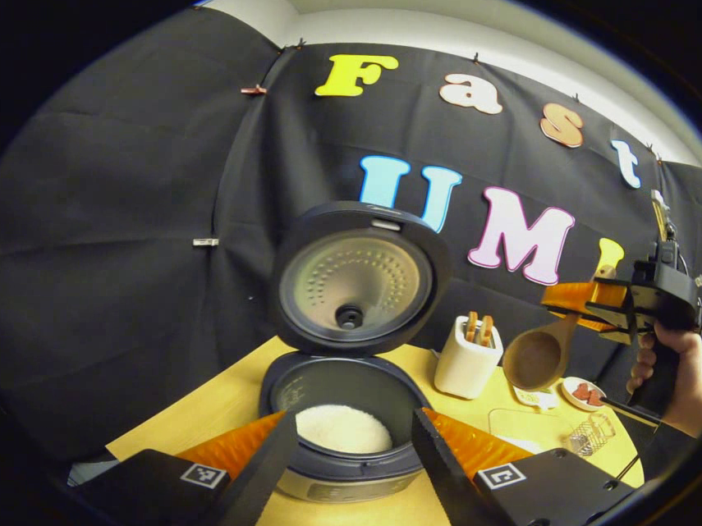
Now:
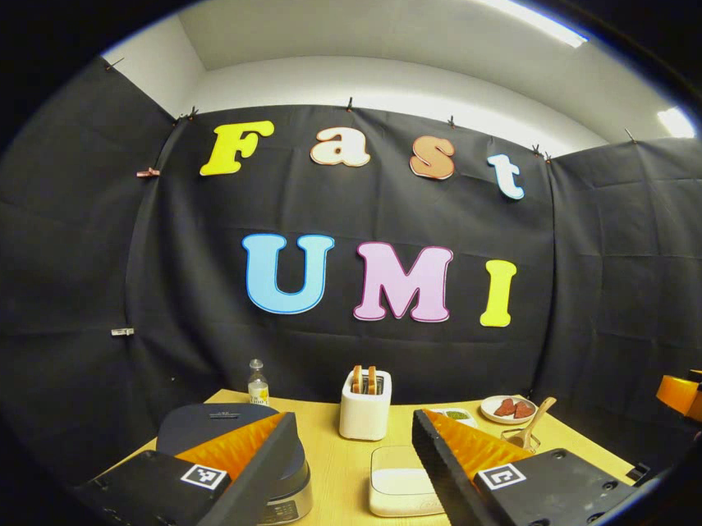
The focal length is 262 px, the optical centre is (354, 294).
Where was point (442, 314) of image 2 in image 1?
[552, 279]
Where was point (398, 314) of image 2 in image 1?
[511, 267]
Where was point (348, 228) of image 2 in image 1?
[477, 169]
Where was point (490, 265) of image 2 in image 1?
[603, 243]
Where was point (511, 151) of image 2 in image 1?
[630, 141]
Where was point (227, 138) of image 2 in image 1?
[345, 65]
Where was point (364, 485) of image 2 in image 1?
hidden
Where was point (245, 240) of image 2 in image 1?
[364, 160]
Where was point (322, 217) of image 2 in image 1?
[451, 153]
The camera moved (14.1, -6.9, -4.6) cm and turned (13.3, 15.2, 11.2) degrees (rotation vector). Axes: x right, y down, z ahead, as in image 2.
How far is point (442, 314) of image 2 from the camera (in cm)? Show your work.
Same point in image 1: (552, 279)
Lens distortion: too large to triangulate
Depth ≈ 94.5 cm
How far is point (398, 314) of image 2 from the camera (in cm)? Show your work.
Same point in image 1: (511, 267)
Lens distortion: too large to triangulate
Depth ≈ 93.1 cm
